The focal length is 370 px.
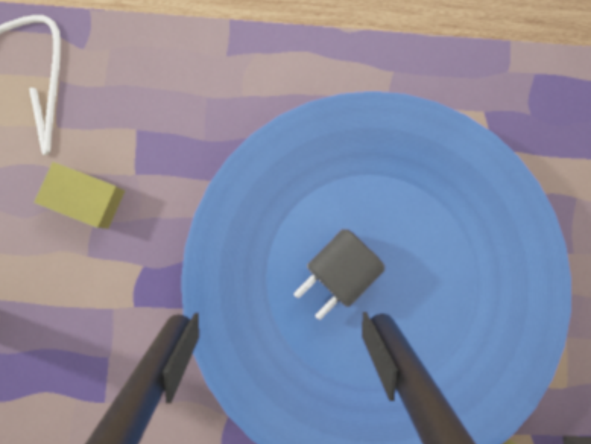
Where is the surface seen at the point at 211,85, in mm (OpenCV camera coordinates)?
(-59, -96, 256)

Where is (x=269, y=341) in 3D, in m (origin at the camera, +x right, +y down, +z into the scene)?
(-0.017, 0.077, 0.236)

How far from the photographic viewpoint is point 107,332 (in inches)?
9.39

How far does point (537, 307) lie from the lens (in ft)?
0.77

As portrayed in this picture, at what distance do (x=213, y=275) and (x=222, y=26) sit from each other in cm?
17.6

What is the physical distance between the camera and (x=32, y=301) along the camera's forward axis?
0.24 metres

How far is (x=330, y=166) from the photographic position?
0.25 metres

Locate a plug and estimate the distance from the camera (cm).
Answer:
[344, 269], 22.1 cm

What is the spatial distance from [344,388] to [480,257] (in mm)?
125

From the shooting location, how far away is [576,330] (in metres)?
0.25

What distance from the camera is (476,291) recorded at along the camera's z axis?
9.71 inches

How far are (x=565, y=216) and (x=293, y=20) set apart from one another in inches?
37.45

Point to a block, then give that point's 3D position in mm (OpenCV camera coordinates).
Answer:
(79,196), at (-138, -16, 230)

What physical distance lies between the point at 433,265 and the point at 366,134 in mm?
98

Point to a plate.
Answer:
(438, 282)

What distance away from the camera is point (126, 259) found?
243 millimetres

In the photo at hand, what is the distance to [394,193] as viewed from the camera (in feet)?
0.82
